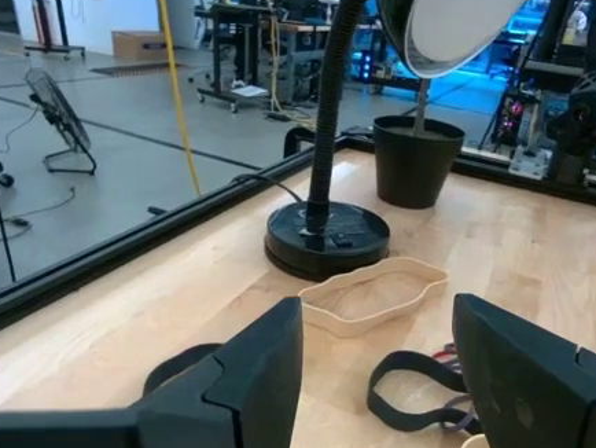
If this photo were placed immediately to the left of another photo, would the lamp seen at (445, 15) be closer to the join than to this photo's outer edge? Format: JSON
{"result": "yes"}

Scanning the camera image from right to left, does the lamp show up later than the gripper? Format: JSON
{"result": "no"}

